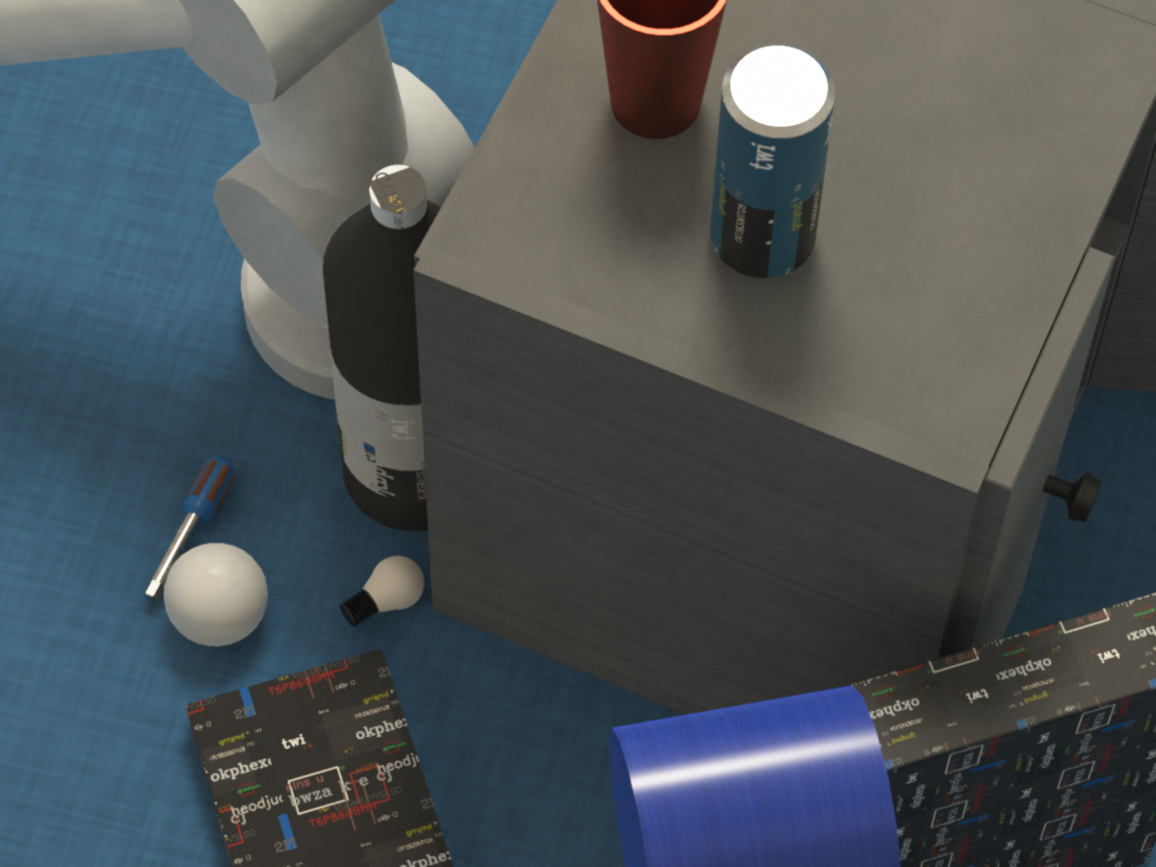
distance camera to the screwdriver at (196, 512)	208 cm.
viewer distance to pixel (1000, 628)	201 cm.
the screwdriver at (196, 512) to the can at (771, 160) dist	58 cm.
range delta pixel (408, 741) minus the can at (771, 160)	36 cm.
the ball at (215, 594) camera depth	201 cm.
